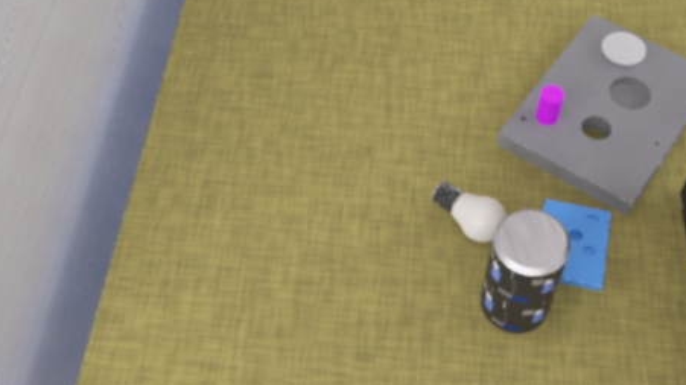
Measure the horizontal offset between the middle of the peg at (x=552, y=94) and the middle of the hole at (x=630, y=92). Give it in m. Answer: 0.100
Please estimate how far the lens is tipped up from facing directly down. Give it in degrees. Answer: 34
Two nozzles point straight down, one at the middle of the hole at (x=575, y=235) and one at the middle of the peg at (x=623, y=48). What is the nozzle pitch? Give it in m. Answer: 0.242
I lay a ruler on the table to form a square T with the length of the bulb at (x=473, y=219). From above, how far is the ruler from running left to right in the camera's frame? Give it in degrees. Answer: 49
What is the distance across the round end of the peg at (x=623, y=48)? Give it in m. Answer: 0.049
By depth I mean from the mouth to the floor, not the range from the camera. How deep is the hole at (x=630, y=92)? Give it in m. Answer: 0.011
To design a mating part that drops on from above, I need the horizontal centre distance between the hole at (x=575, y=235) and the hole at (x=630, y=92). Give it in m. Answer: 0.188
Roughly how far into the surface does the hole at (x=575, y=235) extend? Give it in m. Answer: 0.007
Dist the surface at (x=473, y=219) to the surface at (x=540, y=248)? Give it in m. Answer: 0.124
